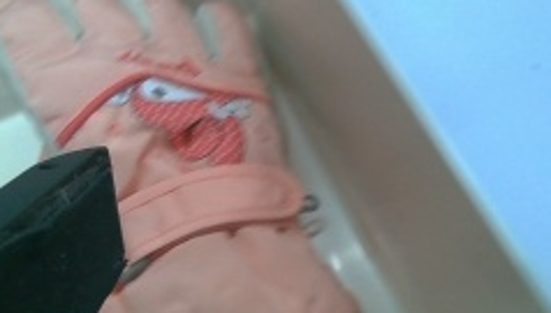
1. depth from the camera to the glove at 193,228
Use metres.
~0.172 m
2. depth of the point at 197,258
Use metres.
~0.169 m
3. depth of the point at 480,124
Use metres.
~0.272 m
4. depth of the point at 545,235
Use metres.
~0.242 m
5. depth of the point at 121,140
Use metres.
~0.192 m
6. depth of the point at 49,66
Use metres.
~0.214 m
